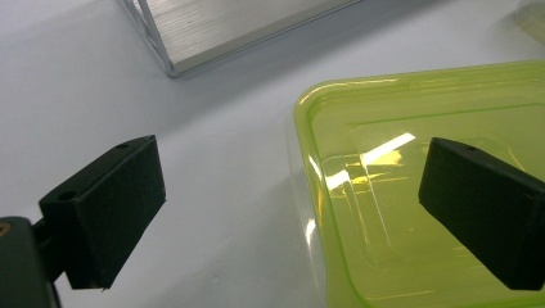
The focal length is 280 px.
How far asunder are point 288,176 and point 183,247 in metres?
0.071

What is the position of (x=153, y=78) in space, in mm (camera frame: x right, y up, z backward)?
(-92, 58, -214)

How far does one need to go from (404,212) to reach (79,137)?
211mm

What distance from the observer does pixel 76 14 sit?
260 millimetres

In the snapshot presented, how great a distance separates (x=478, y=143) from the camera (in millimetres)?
181

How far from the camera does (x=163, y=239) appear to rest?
150 millimetres

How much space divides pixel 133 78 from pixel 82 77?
41 millimetres

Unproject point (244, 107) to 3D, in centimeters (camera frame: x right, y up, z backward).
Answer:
(-2.0, 3.4, -19.8)

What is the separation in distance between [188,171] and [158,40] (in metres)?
0.095

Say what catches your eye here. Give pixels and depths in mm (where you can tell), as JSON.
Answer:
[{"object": "lime-green lid", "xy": [417, 116], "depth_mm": 191}, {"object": "white wire rack", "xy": [244, 25]}]

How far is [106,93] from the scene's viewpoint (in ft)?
0.682

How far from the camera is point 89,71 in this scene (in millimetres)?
220

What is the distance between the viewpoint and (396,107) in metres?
0.190

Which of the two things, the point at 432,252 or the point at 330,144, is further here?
the point at 330,144

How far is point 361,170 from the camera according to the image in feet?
0.560

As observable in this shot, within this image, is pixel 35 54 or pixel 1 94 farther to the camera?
pixel 35 54

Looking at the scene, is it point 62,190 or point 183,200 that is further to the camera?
point 183,200

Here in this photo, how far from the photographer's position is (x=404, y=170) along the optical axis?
0.171 m
